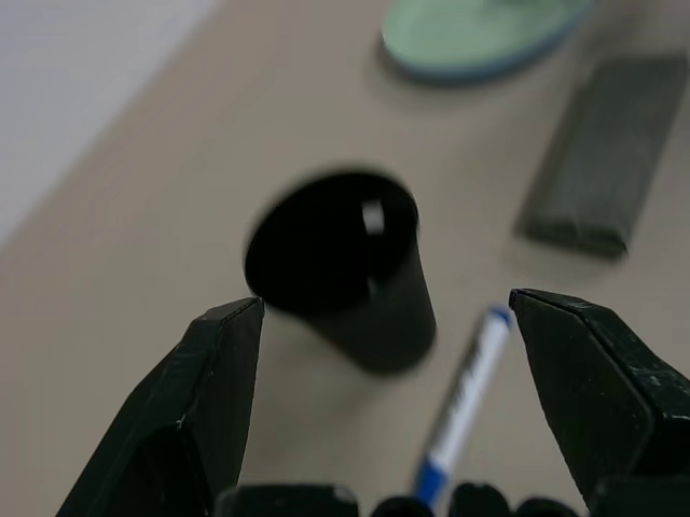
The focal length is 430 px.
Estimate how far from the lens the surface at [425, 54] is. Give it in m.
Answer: Around 0.368 m.
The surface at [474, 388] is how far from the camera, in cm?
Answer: The surface at [474, 388] sits about 23.1 cm away.
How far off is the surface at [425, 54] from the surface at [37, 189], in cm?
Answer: Roughly 48.4 cm.
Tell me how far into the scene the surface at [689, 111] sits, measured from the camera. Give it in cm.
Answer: About 26.9 cm.
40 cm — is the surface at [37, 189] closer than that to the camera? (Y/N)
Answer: N.
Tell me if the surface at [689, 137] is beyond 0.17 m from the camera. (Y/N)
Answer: Y.
